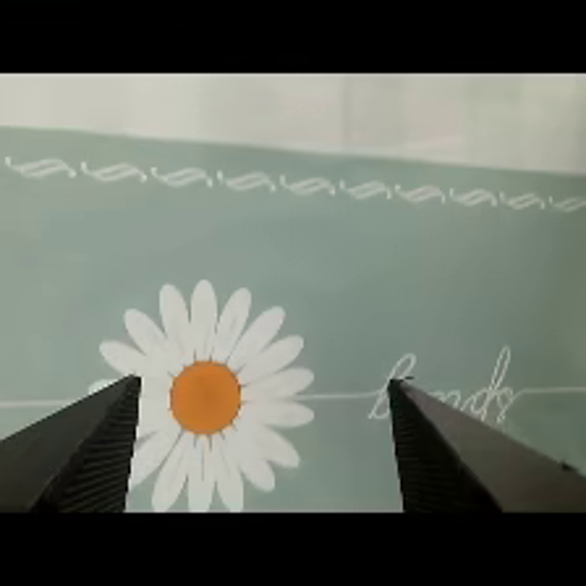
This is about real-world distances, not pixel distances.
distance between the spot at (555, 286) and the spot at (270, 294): 0.18 metres
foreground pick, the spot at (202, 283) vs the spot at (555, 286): the spot at (202, 283)
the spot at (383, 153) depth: 0.36 metres
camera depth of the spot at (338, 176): 0.35 metres
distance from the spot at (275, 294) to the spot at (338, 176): 0.07 metres
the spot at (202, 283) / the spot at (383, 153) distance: 0.13 metres
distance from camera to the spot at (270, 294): 0.34 metres
